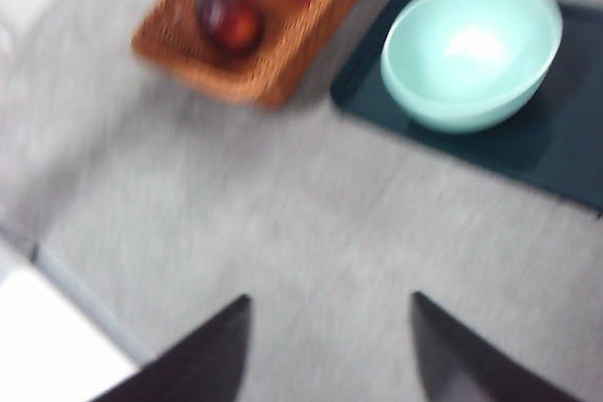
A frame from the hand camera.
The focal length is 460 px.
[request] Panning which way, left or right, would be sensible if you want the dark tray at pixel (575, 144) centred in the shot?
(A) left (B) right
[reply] (B) right
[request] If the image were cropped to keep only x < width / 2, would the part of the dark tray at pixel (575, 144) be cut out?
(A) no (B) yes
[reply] (B) yes
